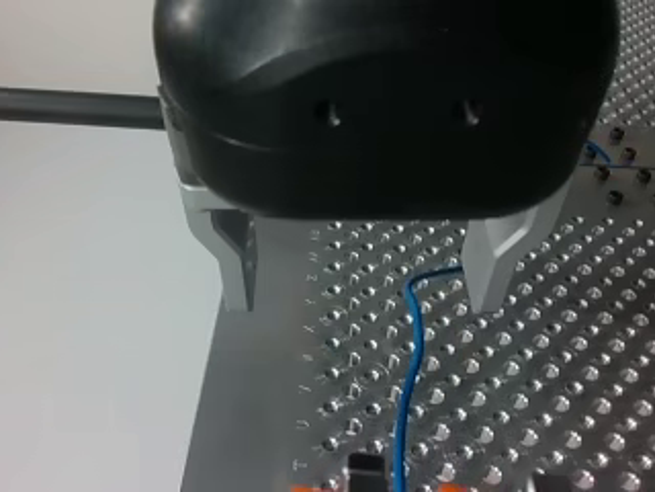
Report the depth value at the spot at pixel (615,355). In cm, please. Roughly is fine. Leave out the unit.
33
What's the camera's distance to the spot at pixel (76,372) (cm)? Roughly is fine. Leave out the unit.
31
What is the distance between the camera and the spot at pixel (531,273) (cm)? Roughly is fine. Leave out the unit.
37
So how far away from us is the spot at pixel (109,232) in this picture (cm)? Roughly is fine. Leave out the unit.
39
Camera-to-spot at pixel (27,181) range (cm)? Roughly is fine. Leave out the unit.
44
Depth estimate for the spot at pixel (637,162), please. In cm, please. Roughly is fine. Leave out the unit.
48
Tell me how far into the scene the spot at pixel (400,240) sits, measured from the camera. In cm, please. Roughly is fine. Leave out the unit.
39
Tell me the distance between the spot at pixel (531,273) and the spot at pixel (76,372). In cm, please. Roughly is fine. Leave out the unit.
26
